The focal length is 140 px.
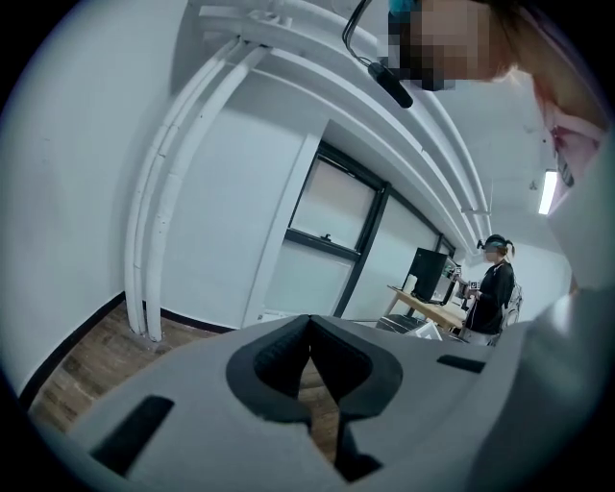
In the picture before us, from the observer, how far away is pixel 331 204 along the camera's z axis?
1332 millimetres

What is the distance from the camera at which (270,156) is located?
801mm

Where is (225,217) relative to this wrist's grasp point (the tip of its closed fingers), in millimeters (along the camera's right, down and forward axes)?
(-492, -211, 683)

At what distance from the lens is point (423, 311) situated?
94.9 centimetres

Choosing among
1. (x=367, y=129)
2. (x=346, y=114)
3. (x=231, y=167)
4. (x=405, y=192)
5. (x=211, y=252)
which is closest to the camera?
(x=231, y=167)

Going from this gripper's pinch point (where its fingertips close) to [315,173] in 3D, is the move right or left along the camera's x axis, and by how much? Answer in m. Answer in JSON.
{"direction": "right", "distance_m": 0.072}

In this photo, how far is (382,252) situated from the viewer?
163.7 cm

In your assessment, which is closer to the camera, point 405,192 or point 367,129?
point 367,129

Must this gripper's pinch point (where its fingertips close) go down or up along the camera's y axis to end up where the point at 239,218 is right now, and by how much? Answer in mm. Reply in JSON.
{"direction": "up", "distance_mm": 207}

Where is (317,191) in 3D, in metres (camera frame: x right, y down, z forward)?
(0.098, -0.475, 1.270)

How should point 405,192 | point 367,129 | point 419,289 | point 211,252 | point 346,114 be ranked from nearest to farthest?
point 211,252 < point 346,114 < point 367,129 < point 419,289 < point 405,192

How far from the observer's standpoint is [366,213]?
1.48m

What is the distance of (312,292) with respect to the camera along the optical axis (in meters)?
1.45

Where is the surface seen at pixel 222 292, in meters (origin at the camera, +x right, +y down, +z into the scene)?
(-0.568, 0.328, 0.874)

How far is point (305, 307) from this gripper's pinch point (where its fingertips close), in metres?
1.48

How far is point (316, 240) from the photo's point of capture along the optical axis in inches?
51.72

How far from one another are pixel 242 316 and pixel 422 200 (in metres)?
2.15

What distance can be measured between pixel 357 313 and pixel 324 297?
2.001ft

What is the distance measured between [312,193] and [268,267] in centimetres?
75.6

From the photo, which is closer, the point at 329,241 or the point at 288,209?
the point at 288,209

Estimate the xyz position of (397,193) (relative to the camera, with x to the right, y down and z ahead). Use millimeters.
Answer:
(1074, -599, 1511)

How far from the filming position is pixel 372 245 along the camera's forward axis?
155.9 centimetres

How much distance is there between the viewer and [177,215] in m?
0.69

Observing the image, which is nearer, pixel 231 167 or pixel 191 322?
pixel 231 167

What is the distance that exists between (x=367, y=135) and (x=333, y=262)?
1.19 metres

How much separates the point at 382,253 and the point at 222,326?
1.78 metres

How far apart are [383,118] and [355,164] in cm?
49.8
